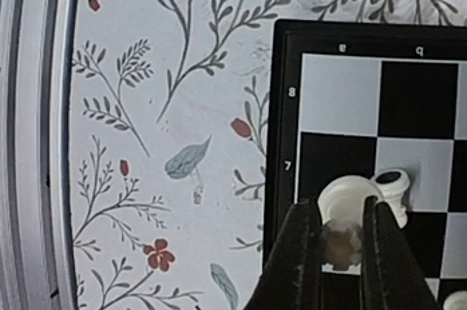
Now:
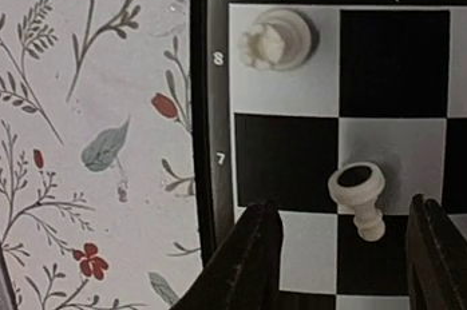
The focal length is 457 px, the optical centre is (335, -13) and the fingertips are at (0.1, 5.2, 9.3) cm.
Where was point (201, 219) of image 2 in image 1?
[267, 213]
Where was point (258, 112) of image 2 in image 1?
[319, 132]
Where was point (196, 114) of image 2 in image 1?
[271, 132]
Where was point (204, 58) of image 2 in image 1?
[281, 91]
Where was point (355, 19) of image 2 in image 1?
[391, 68]
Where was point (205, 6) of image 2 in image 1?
[284, 54]
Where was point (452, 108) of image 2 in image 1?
[458, 133]
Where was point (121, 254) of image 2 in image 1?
[188, 248]
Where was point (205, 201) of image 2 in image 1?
[272, 198]
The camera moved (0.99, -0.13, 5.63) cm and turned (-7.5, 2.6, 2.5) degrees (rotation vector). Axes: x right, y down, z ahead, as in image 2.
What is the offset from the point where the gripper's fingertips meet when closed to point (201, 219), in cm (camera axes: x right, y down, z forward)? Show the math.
In image 1: (267, 213)
Lens distortion: large, but it has little effect on this depth
Corrected for the turn = (267, 213) rotated by (7.5, -2.6, -2.5) degrees = (258, 147)
Parallax in y = 147 - 219 = -72 px
Pixels from centre = 147 - (-13) = 160 px
Depth = (focal length * move down - pixels from centre * move ahead) / parallax = (457 * (-0.13) - 160 * 5.63) / (-72) = (-59.41 - 900.8) / (-72) = -960.21 / (-72) = 13.3 cm
Right of the camera ~ -4.4 cm
Down from the camera ~ 7.7 cm
Offset = (right, down, depth) - fingertips = (-4.4, 7.7, 13.3) - (0.1, 5.2, 9.3) = (-4.5, 2.5, 4.0) cm
Between the fingers? no
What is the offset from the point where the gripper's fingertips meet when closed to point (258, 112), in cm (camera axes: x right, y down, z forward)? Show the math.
In image 1: (319, 132)
Lens distortion: small
Corrected for the turn = (319, 132) rotated by (7.5, -2.6, -2.5) degrees = (304, 70)
Parallax in x = 304 - 258 = 46 px
Pixels from centre = 304 - 335 = -31 px
Depth = (focal length * move right - pixels from centre * move ahead) / parallax = (457 * 0.99 - (-31) * 5.63) / 46 = (452.43 - (-174.53)) / 46 = 626.96 / 46 = 13.6 cm
Right of the camera ~ -2.4 cm
Down from the camera ~ 3.9 cm
Offset = (right, down, depth) - fingertips = (-2.4, 3.9, 13.6) - (0.1, 5.2, 9.3) = (-2.5, -1.3, 4.3) cm
Between the fingers? no
